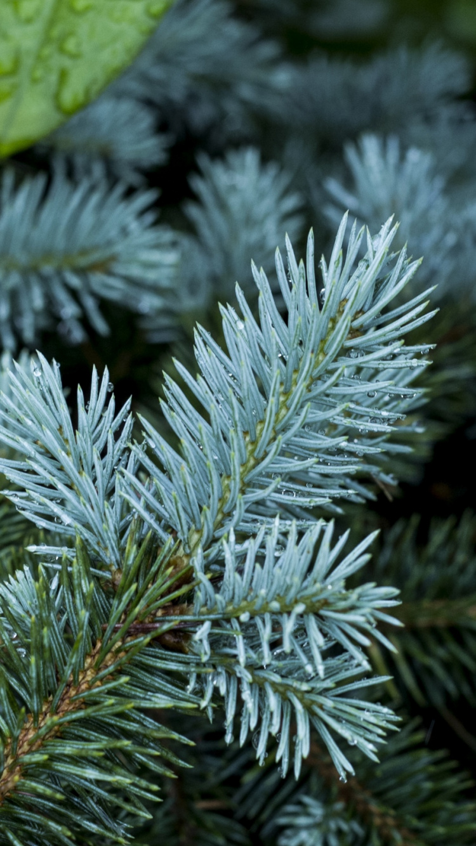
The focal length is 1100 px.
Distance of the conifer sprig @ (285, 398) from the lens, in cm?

27.8 centimeters.

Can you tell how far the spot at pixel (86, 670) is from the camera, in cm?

27.3 centimeters.

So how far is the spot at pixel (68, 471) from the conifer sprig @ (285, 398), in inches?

2.3 inches.

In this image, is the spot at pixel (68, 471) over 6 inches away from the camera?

Yes.

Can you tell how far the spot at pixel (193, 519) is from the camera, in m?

0.286 meters.

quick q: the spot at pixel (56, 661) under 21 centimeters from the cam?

No.

